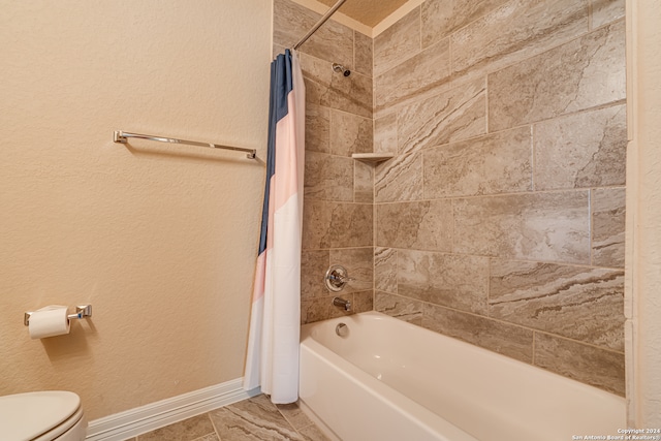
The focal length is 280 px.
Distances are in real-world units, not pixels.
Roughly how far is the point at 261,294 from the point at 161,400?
25.6 inches

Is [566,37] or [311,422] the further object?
[311,422]

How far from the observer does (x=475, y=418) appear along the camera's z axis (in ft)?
3.97

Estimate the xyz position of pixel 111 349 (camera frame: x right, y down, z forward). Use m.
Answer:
(-0.95, 0.56, 1.20)

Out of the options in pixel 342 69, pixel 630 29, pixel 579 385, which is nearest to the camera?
pixel 630 29

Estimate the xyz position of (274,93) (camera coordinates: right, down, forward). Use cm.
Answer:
(-31, -69, 150)

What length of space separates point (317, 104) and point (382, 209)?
799mm

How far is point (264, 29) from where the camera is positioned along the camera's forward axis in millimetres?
1578

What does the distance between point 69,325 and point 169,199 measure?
0.62 meters

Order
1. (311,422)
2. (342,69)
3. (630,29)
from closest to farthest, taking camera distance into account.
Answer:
(630,29) < (311,422) < (342,69)

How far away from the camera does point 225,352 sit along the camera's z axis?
1463 millimetres

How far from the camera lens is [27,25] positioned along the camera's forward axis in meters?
1.06

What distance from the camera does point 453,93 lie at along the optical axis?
1.46 m

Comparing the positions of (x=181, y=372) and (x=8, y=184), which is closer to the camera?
(x=8, y=184)

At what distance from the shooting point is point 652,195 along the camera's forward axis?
328 millimetres

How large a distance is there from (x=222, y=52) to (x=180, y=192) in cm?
77

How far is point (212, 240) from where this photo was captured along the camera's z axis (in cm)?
142

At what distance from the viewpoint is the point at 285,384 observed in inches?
53.3

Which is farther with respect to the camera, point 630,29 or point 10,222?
point 10,222

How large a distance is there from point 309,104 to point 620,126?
1419 millimetres

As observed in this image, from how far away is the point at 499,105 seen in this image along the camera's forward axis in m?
1.28

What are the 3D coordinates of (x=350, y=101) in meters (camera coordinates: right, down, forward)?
(0.14, -0.80, 1.86)

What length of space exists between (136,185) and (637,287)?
1.57 m
